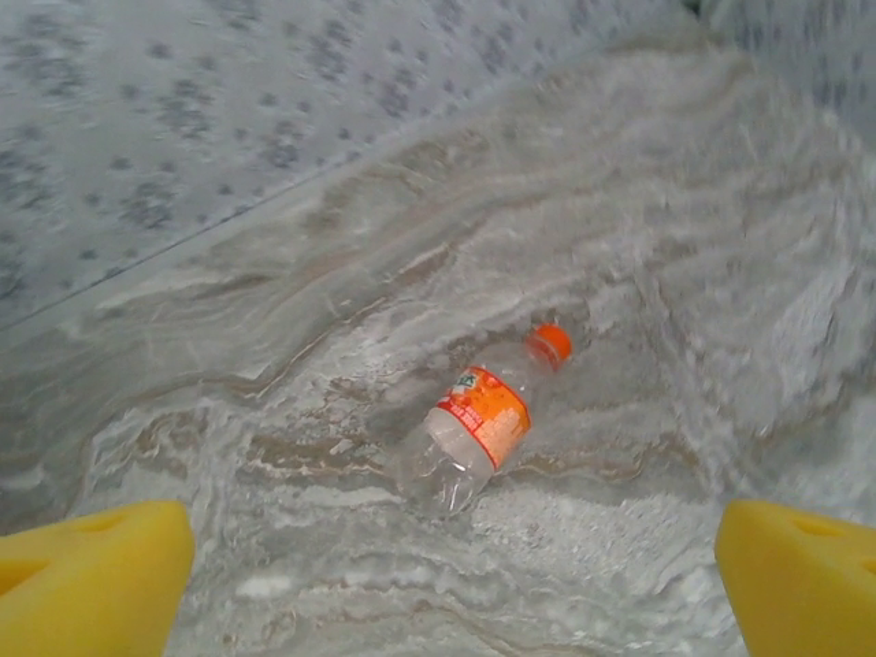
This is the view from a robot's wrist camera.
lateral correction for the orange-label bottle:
right
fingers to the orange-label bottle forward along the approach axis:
8.3 in
